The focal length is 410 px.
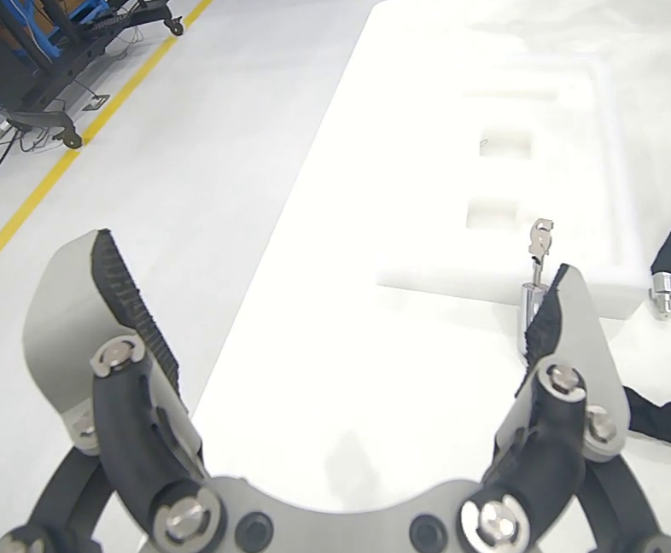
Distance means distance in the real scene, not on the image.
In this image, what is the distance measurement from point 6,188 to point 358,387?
6.958 ft

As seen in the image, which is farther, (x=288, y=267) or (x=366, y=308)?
(x=288, y=267)

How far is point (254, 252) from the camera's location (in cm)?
124.8

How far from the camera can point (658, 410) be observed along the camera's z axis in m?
0.26

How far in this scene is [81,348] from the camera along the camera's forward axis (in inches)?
3.54

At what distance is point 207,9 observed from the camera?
238.1 cm

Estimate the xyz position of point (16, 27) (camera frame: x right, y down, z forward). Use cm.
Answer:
(-153.1, -118.5, 180.4)

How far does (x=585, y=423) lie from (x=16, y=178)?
7.537 ft

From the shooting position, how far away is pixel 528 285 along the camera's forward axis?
0.960 feet

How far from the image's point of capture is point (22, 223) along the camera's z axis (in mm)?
1582

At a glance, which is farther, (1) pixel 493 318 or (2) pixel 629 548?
(1) pixel 493 318

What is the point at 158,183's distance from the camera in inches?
60.13

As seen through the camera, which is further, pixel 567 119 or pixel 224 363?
pixel 567 119

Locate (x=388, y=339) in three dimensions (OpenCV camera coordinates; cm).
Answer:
(4.2, 5.0, 32.8)

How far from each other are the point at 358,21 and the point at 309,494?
214.3cm

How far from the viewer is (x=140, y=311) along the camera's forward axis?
10.0 centimetres

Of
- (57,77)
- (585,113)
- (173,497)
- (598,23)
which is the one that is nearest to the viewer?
(173,497)

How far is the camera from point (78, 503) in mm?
80

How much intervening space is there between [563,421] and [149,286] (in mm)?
1335

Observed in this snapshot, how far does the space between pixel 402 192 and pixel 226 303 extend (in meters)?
0.90

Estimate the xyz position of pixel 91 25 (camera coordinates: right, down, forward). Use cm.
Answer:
(-135.1, -138.4, 211.6)

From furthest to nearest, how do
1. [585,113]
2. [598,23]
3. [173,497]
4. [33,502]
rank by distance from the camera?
[33,502]
[598,23]
[585,113]
[173,497]

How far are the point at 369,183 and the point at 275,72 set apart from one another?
1.64 meters
